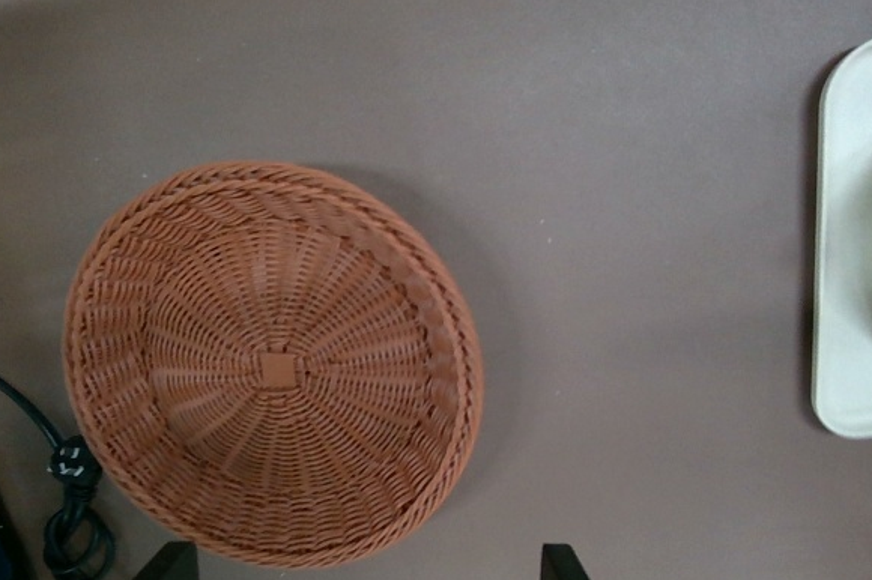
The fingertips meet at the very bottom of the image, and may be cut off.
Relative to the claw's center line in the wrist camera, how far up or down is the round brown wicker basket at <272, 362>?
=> 0.9 cm up relative to the gripper axis.
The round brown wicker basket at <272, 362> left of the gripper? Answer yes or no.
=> yes
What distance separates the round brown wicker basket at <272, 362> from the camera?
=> That's 43.6 cm.
